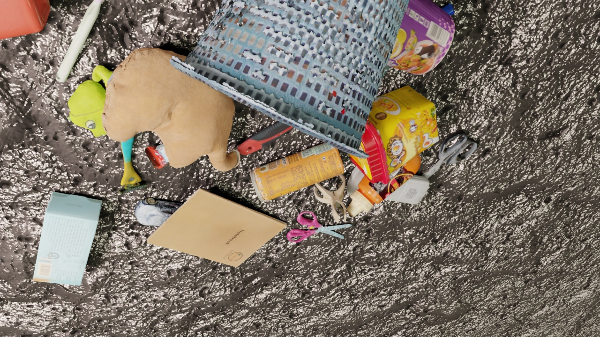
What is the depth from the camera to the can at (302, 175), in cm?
70.2
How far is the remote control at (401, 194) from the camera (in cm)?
78.3
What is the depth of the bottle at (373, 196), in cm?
72.2
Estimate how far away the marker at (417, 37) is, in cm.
60.6
